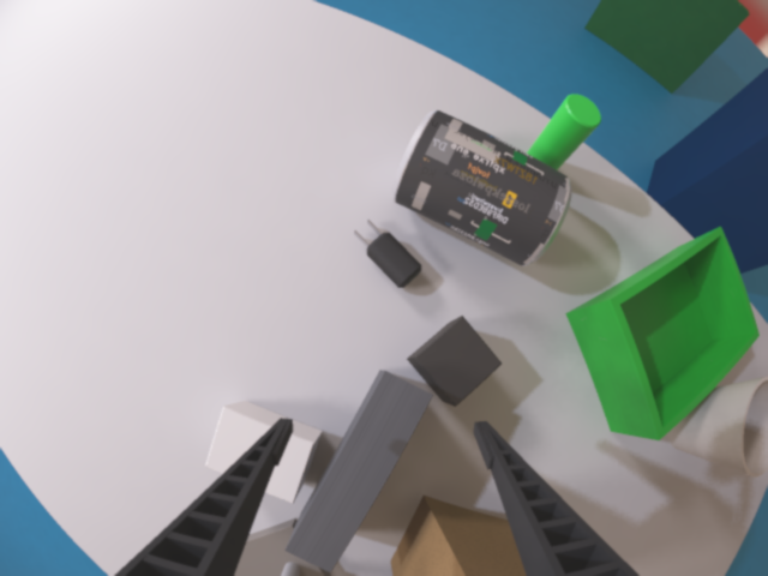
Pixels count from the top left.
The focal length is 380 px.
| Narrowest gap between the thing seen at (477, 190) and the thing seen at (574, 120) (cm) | 2.0 |
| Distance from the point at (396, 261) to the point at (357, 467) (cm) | 13.8 |
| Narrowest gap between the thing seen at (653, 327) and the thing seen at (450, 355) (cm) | 8.1 |
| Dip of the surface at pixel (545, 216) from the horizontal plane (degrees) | 28 |
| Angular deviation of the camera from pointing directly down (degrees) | 13 |
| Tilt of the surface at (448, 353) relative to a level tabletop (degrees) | 0 |
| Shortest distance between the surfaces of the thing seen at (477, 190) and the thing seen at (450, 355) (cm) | 5.3 |
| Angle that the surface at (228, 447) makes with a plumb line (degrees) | 90 |
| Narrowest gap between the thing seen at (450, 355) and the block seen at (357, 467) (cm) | 0.8 |
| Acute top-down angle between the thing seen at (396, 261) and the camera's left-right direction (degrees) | 47 |
